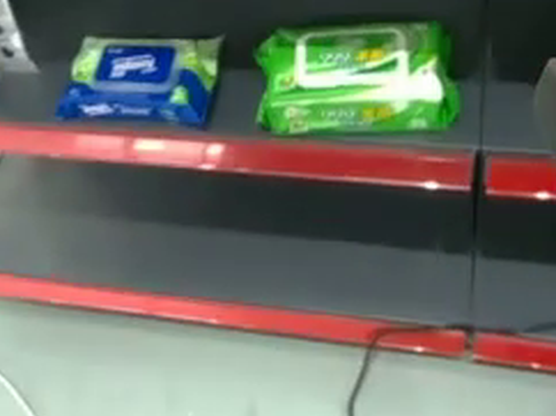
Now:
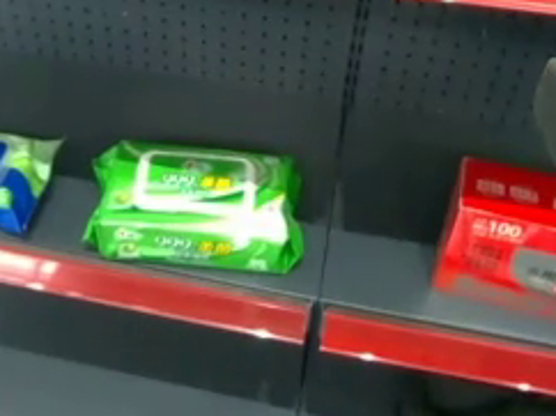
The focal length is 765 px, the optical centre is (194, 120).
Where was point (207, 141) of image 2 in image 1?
[358, 16]
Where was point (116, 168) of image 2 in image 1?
[275, 55]
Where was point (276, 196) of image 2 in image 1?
[429, 59]
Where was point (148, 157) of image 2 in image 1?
[303, 40]
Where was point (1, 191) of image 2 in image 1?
[178, 90]
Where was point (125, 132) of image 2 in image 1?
[281, 19]
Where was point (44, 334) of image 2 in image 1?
[230, 210]
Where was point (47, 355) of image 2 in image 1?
[235, 228]
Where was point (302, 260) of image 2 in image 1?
[460, 114]
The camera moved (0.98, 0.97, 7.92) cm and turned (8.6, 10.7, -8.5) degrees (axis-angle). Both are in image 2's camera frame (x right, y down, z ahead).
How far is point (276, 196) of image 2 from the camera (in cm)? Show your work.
Same point in image 1: (429, 59)
Lens distortion: small
Without the rotation = (429, 59) rotated by (-8.6, -10.7, 8.5) degrees = (278, 198)
Shift in x = 278 - 276 = 2 px, too small to triangulate
Depth by eye ≈ 71.9 cm
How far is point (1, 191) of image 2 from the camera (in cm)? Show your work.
Same point in image 1: (178, 90)
Lens distortion: small
Without the rotation = (178, 90) rotated by (-8.6, -10.7, 8.5) degrees = (29, 193)
Shift in x = 29 - 1 = 28 px
Pixels from centre = 29 - 194 = -165 px
Depth = (focal length × move right - pixels from centre × move ahead) / shift = (765 × 0.98 - (-165) × 7.92) / 28 = (749.7 - (-1306.8)) / 28 = 2056.5 / 28 = 73.4 cm
